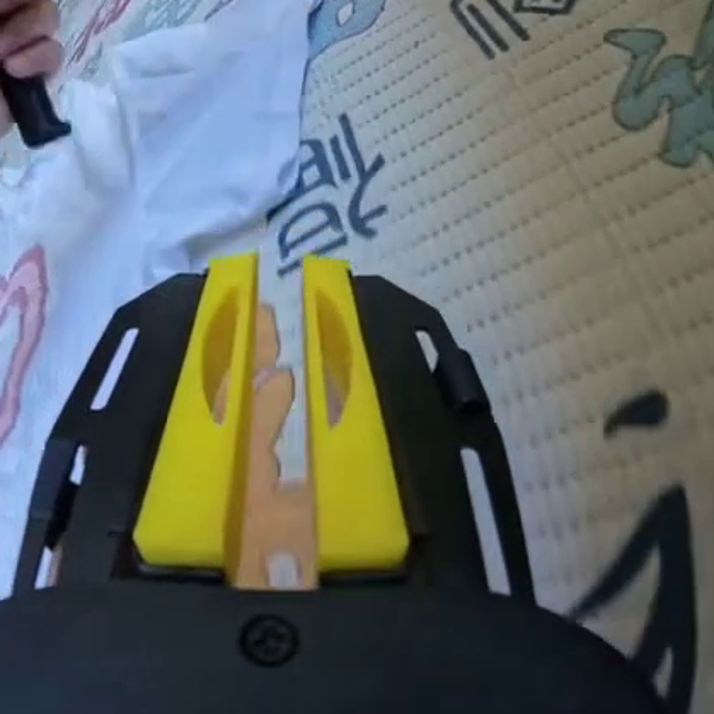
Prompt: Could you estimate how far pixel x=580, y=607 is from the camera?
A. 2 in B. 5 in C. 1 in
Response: B

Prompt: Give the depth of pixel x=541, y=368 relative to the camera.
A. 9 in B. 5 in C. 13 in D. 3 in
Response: B

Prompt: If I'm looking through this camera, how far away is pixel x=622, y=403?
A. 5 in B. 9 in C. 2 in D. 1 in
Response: A

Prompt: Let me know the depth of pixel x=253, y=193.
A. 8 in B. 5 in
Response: A

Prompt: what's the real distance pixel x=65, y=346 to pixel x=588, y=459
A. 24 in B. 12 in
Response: B

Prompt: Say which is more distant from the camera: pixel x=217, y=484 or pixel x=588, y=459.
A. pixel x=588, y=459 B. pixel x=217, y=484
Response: A

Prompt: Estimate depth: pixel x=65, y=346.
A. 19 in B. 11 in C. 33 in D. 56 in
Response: B

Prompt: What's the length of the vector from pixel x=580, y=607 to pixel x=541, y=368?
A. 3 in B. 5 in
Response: A

